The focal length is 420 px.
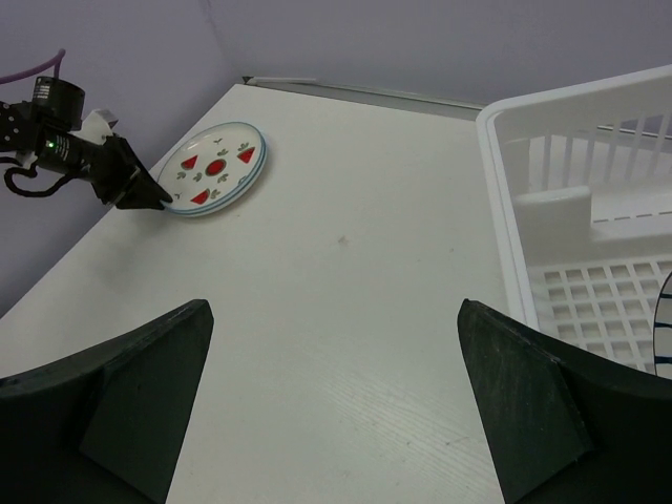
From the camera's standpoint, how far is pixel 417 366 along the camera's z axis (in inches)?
16.29

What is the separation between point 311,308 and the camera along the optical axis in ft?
1.618

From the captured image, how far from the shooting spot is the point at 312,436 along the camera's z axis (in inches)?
16.02

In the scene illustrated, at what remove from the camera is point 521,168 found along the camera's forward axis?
42.0cm

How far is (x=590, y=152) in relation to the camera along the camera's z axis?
15.94 inches

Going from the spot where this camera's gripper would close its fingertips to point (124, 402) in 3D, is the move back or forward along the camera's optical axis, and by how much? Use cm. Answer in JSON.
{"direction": "back", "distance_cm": 6.0}

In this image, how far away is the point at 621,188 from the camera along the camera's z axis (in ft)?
1.408

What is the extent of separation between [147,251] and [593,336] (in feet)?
2.005

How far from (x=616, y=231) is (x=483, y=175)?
178 millimetres

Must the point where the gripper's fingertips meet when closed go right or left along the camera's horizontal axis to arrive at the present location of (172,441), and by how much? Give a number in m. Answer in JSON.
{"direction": "left", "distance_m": 0.045}

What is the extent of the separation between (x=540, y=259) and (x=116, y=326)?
0.549m

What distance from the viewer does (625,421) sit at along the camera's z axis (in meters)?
0.062

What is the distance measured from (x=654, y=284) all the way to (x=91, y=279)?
74.4cm

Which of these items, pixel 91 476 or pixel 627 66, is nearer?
pixel 91 476

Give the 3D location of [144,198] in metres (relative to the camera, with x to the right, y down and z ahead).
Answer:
(-0.292, -0.080, 0.640)

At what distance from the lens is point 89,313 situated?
24.39 inches

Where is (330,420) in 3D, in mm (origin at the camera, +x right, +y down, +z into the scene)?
(-2, 169, 410)

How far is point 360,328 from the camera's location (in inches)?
18.05

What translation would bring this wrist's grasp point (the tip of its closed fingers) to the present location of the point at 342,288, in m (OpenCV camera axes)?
(0.012, 0.025, 0.348)

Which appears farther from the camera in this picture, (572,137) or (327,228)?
(327,228)

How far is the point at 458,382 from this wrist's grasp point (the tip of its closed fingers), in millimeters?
291

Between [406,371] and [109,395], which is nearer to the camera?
[109,395]

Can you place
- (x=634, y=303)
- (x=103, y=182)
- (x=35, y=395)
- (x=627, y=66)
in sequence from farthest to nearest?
1. (x=103, y=182)
2. (x=627, y=66)
3. (x=634, y=303)
4. (x=35, y=395)

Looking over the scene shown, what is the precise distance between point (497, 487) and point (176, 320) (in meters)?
0.331

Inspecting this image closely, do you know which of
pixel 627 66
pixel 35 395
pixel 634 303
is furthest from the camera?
pixel 627 66

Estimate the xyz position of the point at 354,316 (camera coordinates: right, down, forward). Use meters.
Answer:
(0.025, 0.075, 0.470)

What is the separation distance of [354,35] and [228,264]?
1.362 feet
